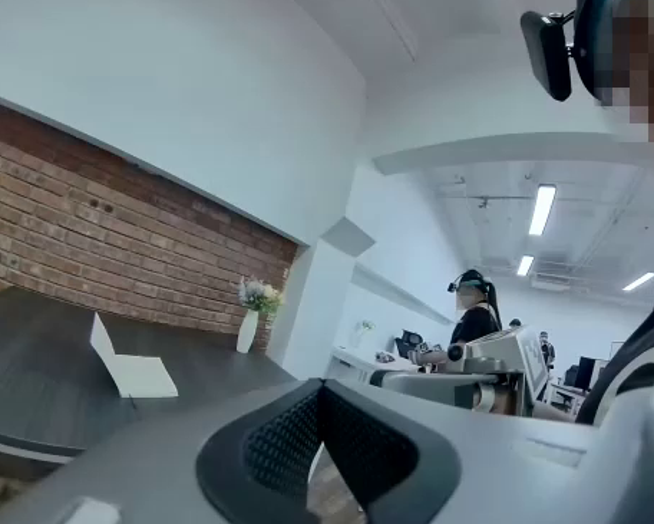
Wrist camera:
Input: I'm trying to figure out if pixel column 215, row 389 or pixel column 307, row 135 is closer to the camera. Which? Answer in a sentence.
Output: That would be pixel column 215, row 389.
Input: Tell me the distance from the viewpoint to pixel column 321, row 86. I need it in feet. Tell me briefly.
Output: Maybe 4.3 feet.
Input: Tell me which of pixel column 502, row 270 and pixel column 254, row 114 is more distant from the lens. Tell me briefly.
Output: Pixel column 502, row 270, by depth.
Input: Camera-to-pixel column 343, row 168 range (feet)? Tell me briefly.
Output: About 4.5 feet.
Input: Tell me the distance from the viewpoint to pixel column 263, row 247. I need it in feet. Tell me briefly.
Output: Maybe 4.2 feet.
